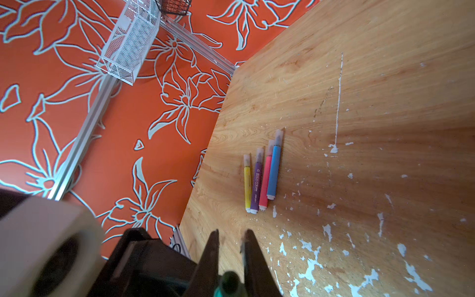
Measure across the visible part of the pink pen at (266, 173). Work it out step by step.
True size: about 13.6 cm
Edge pixels: (262, 210), (270, 140)
Apparent size = sqrt((270 - 262)^2 + (210 - 140)^2) = 70 px
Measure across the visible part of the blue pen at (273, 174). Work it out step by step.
True size: about 13.6 cm
Edge pixels: (270, 199), (279, 129)
Apparent size = sqrt((279 - 270)^2 + (199 - 129)^2) = 71 px
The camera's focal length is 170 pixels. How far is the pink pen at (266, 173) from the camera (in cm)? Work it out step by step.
Distance = focal length * true size / apparent size = 170 * 13.6 / 70 = 33.0 cm
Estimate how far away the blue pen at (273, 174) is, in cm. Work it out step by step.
Distance = focal length * true size / apparent size = 170 * 13.6 / 71 = 32.6 cm
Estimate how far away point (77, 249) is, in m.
0.076
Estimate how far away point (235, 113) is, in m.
0.615
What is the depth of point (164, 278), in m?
0.108
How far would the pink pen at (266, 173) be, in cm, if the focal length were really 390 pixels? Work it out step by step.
Distance = focal length * true size / apparent size = 390 * 13.6 / 70 = 75.8 cm
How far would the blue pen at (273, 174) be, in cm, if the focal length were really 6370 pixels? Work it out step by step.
Distance = focal length * true size / apparent size = 6370 * 13.6 / 71 = 1220.2 cm
